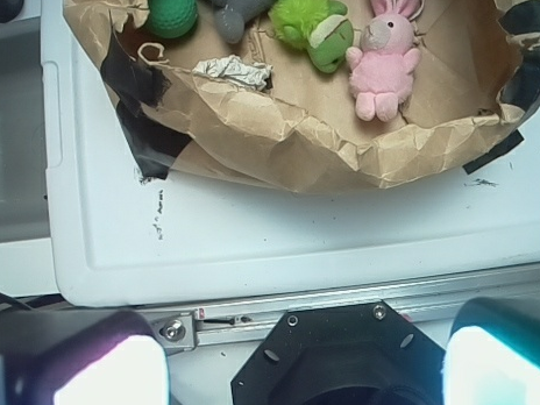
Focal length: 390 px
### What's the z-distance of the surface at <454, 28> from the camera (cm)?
about 26.1 cm

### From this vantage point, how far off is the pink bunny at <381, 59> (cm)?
about 24.4 cm

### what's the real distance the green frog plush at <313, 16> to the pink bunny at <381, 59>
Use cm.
about 5.2 cm

